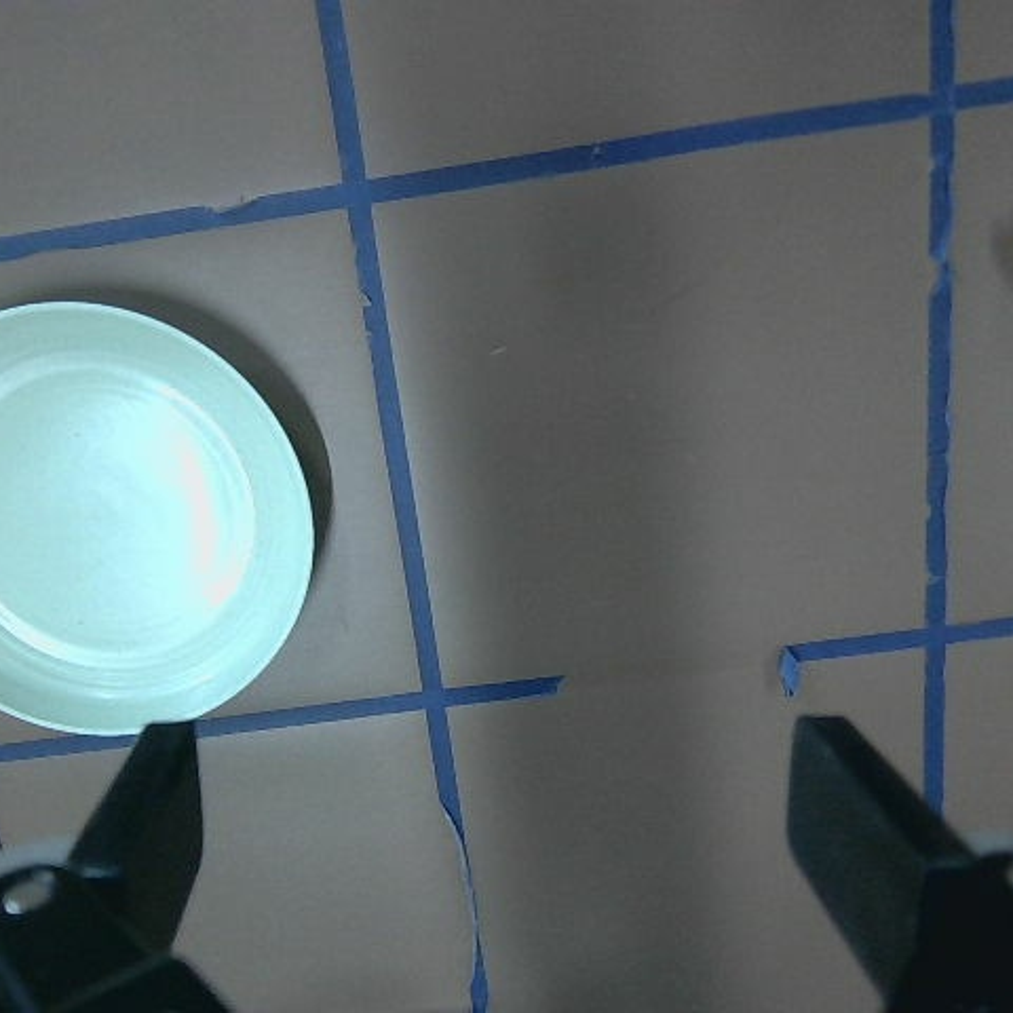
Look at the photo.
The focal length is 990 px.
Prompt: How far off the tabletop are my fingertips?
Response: 0.289 m.

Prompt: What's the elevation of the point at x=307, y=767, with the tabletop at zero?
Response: 0.000 m.

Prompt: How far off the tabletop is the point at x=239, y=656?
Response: 0.019 m.

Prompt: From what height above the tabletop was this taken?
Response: 0.429 m.

